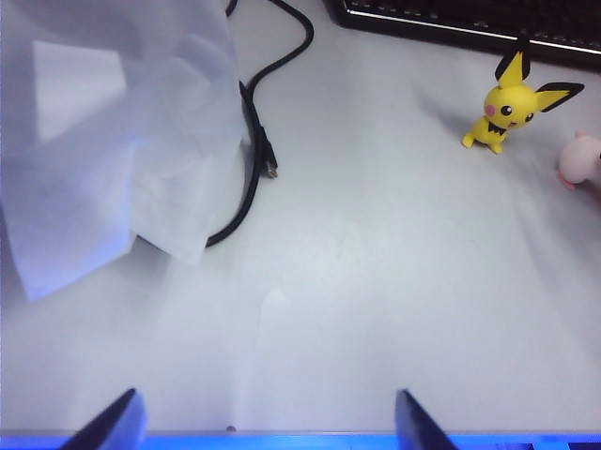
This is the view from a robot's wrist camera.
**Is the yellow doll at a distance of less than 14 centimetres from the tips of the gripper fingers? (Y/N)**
N

